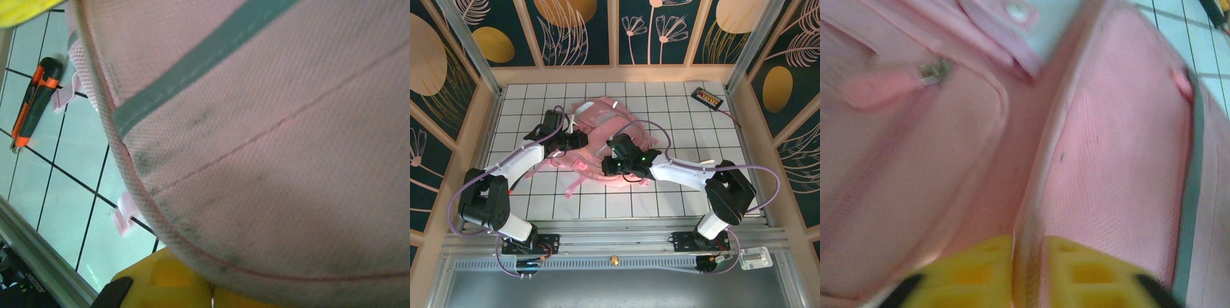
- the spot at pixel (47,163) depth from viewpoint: 34.2 centimetres.
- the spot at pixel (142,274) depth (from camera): 6.5 centimetres.
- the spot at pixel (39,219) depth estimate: 34.4 centimetres.
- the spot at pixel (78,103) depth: 31.0 centimetres.
